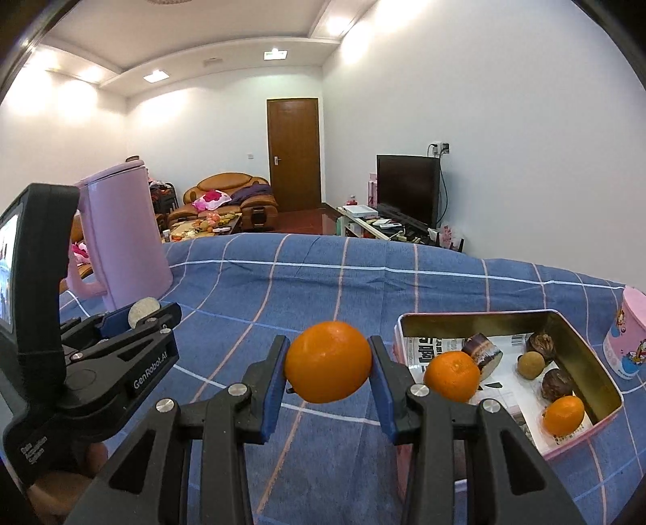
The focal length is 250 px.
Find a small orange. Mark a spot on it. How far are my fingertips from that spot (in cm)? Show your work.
Where the fingertips would meet: at (328, 346), depth ≈ 12.9 cm
Small orange: at (328, 362), depth ≈ 9.5 cm
Forward = object depth - fingertip depth = 9.5 - 12.9 = -3.4 cm
Right of the fingertips ≈ 0.0 cm
Down from the fingertips ≈ -0.3 cm
Distance = sqrt(forward^2 + right^2 + down^2) = sqrt((-3.4)^2 + 0.0^2 + (-0.3)^2) = 3.4 cm
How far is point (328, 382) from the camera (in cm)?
9.4
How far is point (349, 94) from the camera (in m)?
2.499
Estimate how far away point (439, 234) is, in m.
1.277
